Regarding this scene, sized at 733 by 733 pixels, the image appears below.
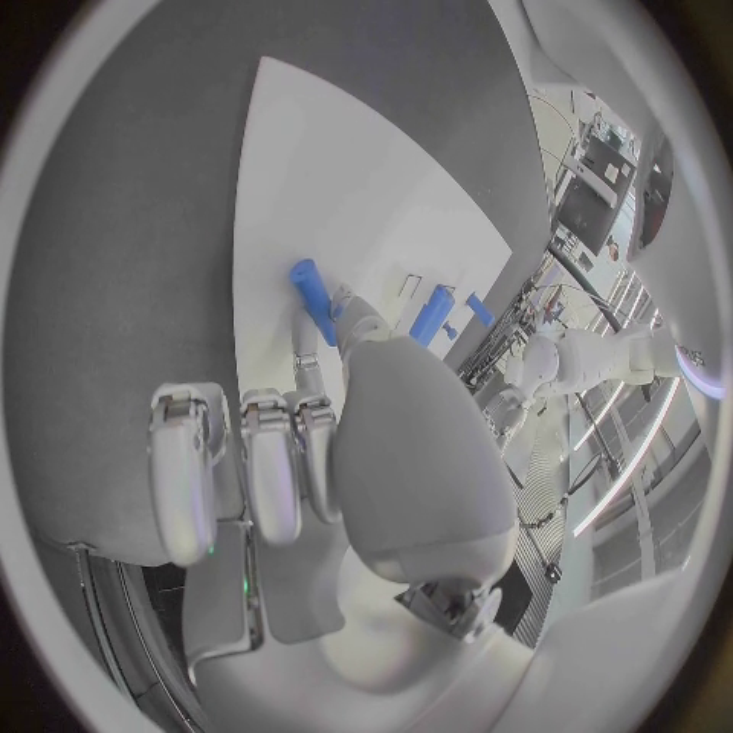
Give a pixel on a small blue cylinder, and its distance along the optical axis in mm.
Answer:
[313,300], 110 mm

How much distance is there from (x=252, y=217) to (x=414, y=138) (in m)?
0.095

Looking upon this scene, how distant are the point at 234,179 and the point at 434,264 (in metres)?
0.164

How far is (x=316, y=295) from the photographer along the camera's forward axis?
0.358ft

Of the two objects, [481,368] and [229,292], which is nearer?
[229,292]

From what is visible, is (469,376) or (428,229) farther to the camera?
(469,376)

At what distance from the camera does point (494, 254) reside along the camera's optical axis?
0.782 ft

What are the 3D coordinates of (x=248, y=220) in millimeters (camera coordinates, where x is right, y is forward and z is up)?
(-50, 75, 52)

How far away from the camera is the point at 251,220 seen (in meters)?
0.076

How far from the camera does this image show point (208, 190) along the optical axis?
0.060 metres

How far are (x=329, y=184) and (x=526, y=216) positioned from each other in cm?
34.3

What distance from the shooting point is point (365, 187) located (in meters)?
0.095

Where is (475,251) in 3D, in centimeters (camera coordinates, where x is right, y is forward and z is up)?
(13.3, 20.1, 10.6)

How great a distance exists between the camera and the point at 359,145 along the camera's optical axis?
0.078 m

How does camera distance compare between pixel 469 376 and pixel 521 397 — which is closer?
pixel 521 397

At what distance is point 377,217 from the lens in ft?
0.367

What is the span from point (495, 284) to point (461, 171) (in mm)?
283

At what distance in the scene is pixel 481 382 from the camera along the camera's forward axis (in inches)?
34.21
